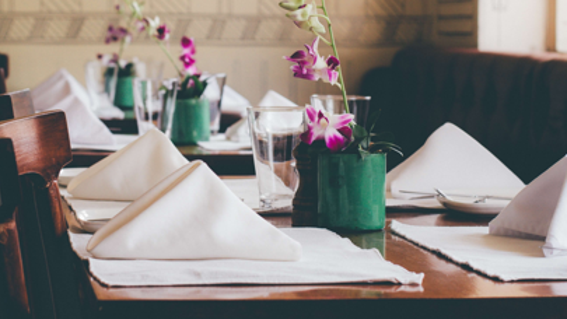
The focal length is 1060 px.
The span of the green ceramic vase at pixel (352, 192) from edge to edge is 0.09 m.
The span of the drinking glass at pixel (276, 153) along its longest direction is 0.15 m.
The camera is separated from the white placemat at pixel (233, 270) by 1.23 m.
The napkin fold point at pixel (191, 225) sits 1.30 m from the camera.
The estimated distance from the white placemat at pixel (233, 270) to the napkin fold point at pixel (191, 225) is 0.09 m.
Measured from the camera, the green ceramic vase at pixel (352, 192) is 1.48 m away.
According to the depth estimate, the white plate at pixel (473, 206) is 1.59 m from the camera.
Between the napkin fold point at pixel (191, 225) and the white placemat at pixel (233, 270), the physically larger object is the white placemat.
